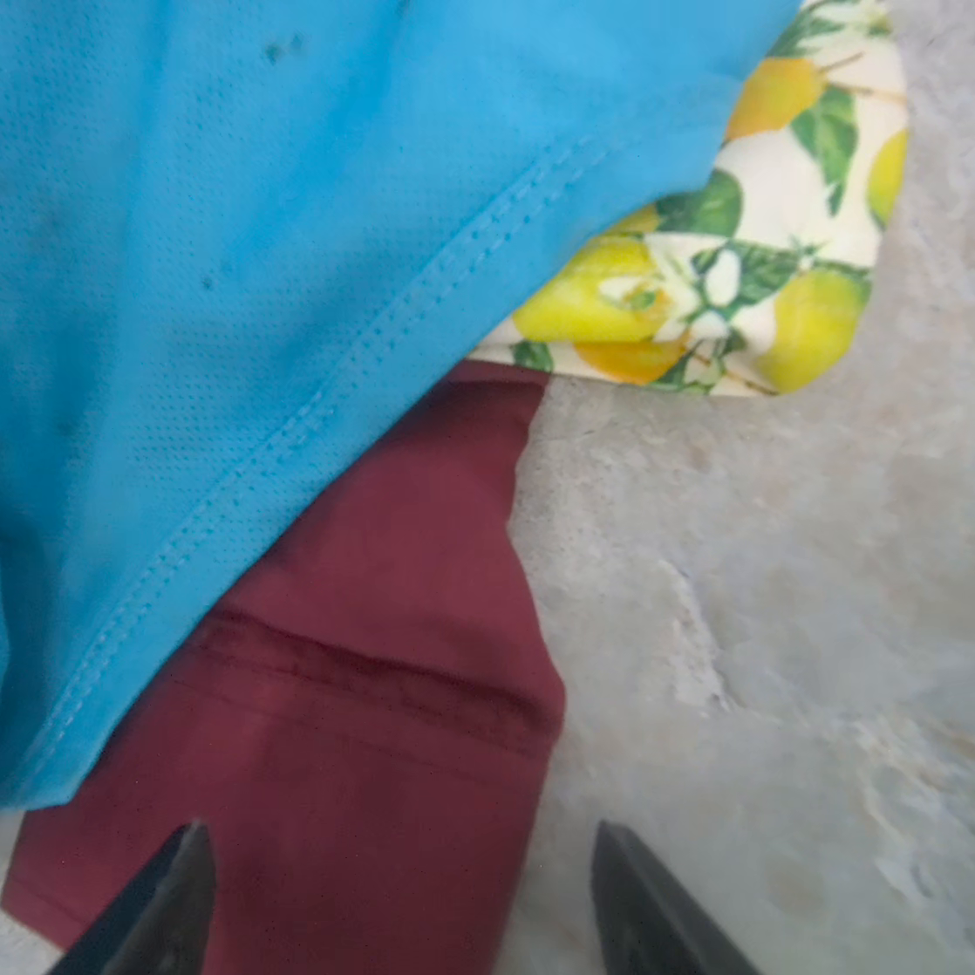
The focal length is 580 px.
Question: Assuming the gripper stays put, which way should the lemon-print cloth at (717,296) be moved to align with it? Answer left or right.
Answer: left

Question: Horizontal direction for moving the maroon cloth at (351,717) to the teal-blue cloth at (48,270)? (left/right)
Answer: left

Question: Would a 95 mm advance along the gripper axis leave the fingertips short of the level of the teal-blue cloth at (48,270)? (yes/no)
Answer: no

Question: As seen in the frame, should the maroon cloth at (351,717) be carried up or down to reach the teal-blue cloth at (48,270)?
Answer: up

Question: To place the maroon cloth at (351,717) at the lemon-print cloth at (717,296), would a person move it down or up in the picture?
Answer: up

